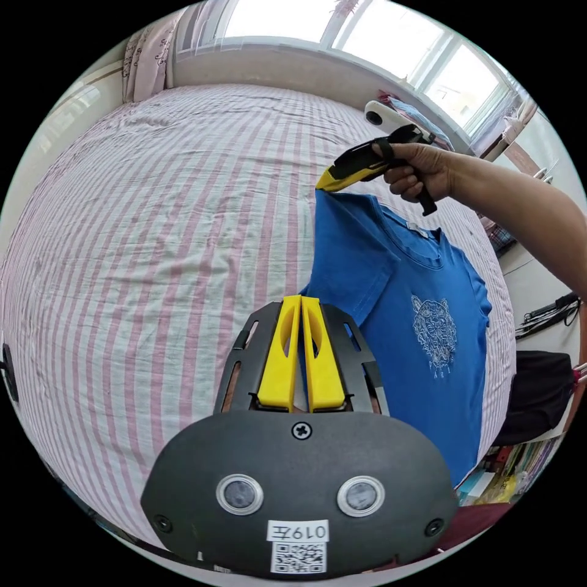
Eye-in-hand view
Measured from the camera, the farther of the point at (175, 315) and the point at (360, 254) is the point at (360, 254).
Measured from the camera, the farther of the point at (239, 203) and the point at (189, 400) is the point at (239, 203).
Measured from the camera, the farther of the point at (355, 252) and the point at (169, 247) is the point at (355, 252).
The point at (409, 406) has a depth from the camera of 7.7in.
